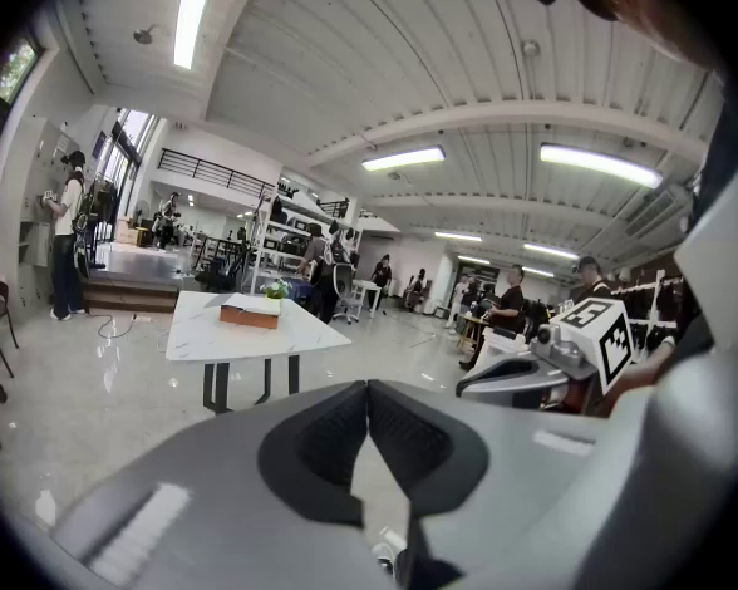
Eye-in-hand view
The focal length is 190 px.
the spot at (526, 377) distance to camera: 0.15 m
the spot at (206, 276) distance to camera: 2.13 m
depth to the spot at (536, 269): 4.71 m
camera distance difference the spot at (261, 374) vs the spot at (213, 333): 0.89 m
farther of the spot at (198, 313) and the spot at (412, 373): The spot at (412, 373)
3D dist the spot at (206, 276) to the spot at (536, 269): 7.84 m
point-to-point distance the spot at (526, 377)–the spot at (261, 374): 1.80 m
